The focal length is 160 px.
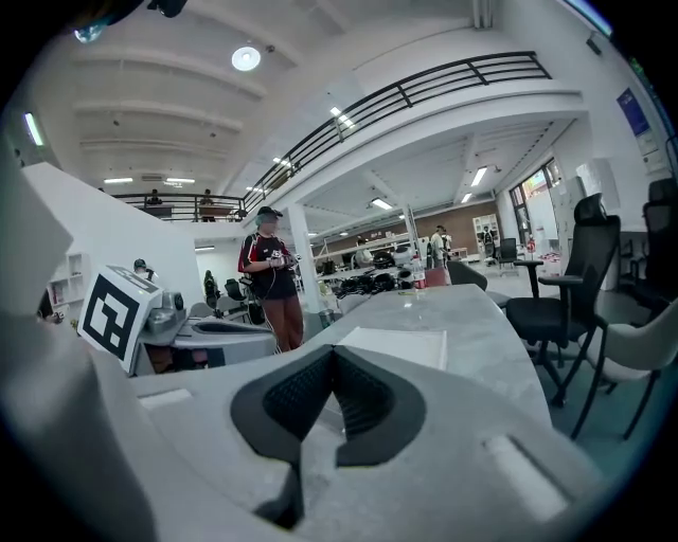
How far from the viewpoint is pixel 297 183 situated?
9.350 ft

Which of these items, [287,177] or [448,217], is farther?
[448,217]

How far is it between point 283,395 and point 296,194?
3.44m

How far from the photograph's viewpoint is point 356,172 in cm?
237.2

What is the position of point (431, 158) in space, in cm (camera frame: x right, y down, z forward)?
(177.7, -211.4, 245.4)

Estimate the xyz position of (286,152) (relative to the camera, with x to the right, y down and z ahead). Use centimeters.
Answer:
(-130.0, -288.2, 337.7)

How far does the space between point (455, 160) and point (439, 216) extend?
7.690 ft

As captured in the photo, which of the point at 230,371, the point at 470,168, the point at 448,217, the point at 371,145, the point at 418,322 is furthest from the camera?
the point at 448,217

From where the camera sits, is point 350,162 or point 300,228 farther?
point 300,228

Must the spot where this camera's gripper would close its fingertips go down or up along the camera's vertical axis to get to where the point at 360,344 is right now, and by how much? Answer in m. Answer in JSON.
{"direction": "down", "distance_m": 0.133}

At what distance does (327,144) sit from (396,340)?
3.59 m

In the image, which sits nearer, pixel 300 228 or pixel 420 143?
pixel 420 143

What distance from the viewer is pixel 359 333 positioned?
16.46 inches

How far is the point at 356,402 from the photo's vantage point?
77mm

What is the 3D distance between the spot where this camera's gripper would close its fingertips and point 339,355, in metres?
0.01

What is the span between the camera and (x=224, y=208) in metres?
4.29

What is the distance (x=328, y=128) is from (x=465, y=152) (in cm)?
268.9

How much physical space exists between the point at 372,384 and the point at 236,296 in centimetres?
609.7

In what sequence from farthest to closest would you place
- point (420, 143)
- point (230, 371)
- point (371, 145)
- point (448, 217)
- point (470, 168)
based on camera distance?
point (448, 217)
point (470, 168)
point (371, 145)
point (420, 143)
point (230, 371)

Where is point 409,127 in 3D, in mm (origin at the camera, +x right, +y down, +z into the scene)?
(956, -1911, 1644)

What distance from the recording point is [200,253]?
163.52 inches

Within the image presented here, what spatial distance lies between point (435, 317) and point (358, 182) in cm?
336.8

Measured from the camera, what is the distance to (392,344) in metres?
0.34

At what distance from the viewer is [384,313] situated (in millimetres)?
705

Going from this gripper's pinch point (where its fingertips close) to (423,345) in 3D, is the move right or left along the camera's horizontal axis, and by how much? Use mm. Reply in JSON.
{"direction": "right", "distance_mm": 186}

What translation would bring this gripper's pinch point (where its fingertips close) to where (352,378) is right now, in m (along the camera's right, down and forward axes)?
(0.015, 0.011, -0.024)

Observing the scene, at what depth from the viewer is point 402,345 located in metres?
0.32
